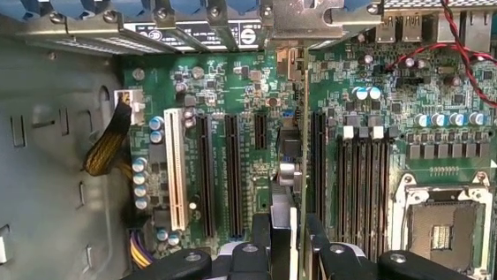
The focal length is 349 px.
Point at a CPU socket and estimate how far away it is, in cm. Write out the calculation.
Position in the image: (440, 229)
Edges: (388, 221), (489, 226)
Size in pixels = √((489 - 388)² + (226 - 221)²) = 101 px
True size ≈ 8.0 cm
Distance from the camera = focal length × true size / size in pixels = 349 × 8.0 / 101 = 27.6 cm
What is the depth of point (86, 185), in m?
0.203
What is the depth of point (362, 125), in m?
0.251
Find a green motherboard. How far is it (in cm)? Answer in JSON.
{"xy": [383, 120], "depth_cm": 25.1}
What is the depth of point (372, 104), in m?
0.249
